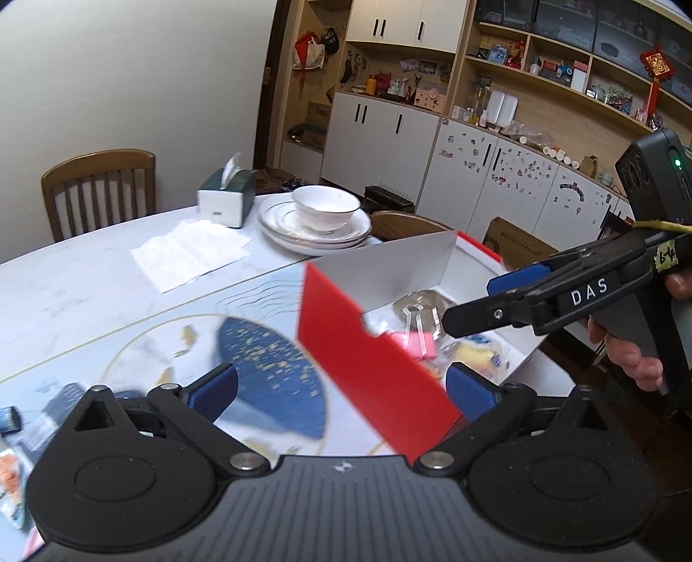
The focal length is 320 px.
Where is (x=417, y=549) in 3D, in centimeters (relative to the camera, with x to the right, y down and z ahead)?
(1.1, 4.0, 3.7)

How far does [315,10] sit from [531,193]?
257.1 cm

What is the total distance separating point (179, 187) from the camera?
3.768ft

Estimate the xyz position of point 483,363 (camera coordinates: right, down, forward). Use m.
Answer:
(0.162, 0.087, 0.341)

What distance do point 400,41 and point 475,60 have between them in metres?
0.57

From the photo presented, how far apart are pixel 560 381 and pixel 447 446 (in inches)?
18.17

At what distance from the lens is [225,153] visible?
48.34 inches

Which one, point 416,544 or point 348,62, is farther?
point 348,62

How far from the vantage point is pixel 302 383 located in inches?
13.03

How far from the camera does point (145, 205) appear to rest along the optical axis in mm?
996

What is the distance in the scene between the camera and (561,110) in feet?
4.79

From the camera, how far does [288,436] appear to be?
0.28m

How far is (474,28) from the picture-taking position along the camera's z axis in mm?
1463

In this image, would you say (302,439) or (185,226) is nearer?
(302,439)

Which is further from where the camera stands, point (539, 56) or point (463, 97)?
point (463, 97)

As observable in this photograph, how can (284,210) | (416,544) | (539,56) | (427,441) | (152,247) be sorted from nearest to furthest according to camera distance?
(416,544)
(427,441)
(152,247)
(284,210)
(539,56)

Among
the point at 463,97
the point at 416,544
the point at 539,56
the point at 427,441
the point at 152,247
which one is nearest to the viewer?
the point at 416,544

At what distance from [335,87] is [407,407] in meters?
2.76

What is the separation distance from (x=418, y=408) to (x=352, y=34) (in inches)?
107.65

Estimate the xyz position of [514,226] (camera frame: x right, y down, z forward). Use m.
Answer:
(1.009, -0.361, 1.691)

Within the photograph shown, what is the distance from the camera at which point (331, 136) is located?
2.52 metres

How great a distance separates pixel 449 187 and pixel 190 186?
1.55 m

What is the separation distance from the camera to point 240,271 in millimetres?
471
